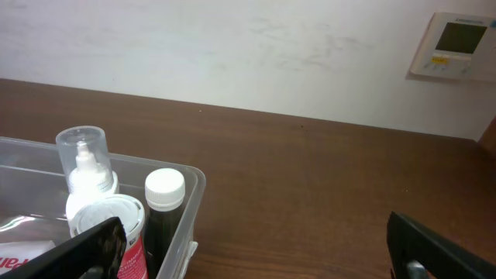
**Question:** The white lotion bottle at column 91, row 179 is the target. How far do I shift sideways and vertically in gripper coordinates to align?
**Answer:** You'd move 112 mm left and 31 mm down.

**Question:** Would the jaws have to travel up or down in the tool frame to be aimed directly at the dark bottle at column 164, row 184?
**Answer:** It's down.

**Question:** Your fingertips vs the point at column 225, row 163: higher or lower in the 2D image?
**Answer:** In the 2D image, the fingertips appear lower than the point at column 225, row 163.

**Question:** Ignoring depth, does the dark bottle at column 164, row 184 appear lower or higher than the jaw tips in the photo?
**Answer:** In the photo, the dark bottle at column 164, row 184 appears higher than the jaw tips.

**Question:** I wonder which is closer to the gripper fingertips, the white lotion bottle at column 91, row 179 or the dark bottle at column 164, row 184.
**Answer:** That would be the dark bottle.

